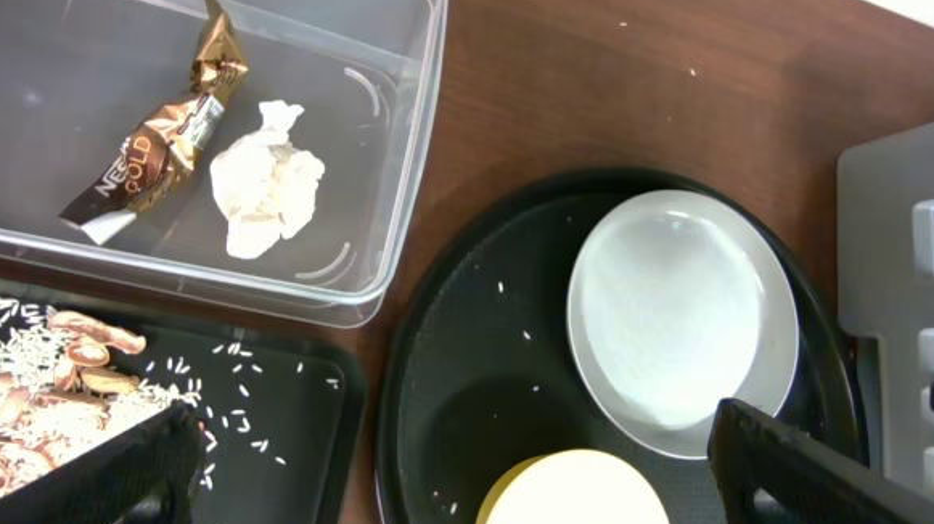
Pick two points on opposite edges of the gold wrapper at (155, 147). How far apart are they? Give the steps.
Real size ≈ 14.1 cm
Edge pixels: (94, 242), (233, 29)
Size in the image = √((233 - 94)² + (242 - 29)²) = 254 px
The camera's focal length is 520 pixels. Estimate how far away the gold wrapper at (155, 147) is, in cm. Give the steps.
Distance = focal length · real size / size in the image = 520 · 14.1 / 254 = 28.9 cm
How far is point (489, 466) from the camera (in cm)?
33.1
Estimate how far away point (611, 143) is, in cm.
41.0
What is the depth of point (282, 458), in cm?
30.3
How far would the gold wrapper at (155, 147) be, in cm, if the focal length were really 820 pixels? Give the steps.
Distance = focal length · real size / size in the image = 820 · 14.1 / 254 = 45.5 cm
